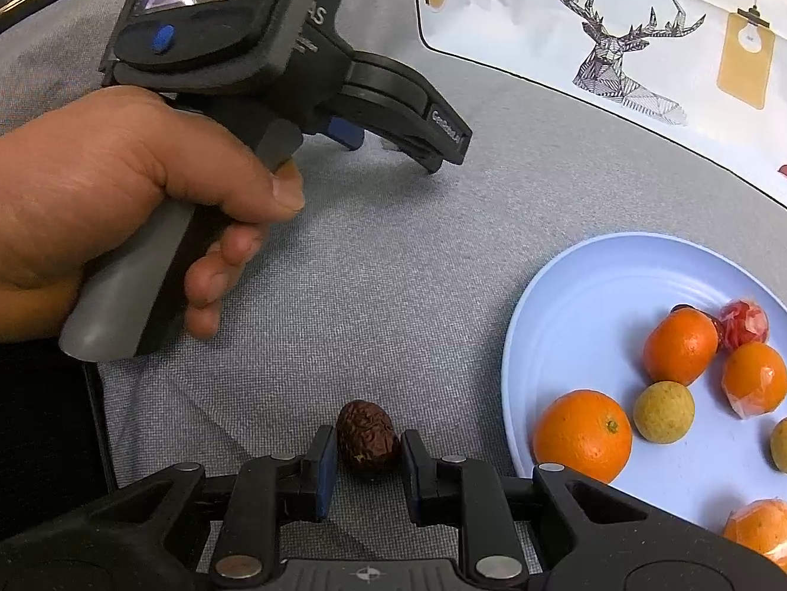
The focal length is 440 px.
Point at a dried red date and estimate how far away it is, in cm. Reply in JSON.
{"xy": [368, 444], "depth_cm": 13.4}
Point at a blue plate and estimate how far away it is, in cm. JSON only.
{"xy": [585, 316], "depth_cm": 19.4}
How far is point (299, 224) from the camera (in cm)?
24.7
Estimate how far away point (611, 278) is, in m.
0.200
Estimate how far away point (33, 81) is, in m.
0.159
